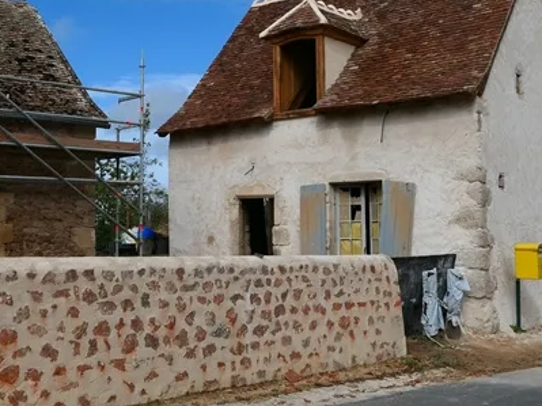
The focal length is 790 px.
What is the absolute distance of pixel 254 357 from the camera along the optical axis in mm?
8028

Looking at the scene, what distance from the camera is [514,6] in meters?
13.3

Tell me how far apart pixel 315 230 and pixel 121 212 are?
1029 cm

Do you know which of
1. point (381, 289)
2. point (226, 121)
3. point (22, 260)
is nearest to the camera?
point (22, 260)

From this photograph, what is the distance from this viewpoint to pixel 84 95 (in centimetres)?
1385

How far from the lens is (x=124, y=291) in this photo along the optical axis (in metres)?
6.79

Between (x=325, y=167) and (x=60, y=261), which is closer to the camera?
(x=60, y=261)

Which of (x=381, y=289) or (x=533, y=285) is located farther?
(x=533, y=285)

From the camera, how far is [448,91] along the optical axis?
11946mm

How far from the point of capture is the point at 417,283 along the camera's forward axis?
11.1m

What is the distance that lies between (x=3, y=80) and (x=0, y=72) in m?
0.21

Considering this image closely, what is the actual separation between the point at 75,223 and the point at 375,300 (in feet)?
19.9

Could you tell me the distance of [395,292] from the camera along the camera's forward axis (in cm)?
1006

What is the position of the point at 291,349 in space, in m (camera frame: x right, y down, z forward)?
(0.21, 1.55, 8.46)

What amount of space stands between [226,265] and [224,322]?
551mm

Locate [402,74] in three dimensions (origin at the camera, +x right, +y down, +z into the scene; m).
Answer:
(2.11, -2.09, 13.01)

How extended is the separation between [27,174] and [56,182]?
1.61 feet

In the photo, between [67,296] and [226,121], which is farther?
[226,121]

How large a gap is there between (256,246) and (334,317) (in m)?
6.51

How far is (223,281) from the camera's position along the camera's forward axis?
7706mm

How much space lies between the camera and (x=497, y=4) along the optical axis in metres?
13.2

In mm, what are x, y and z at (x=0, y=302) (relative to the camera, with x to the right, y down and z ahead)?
(-2058, 758, 5892)

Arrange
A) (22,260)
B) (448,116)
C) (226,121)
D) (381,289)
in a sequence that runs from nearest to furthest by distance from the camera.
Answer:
(22,260), (381,289), (448,116), (226,121)
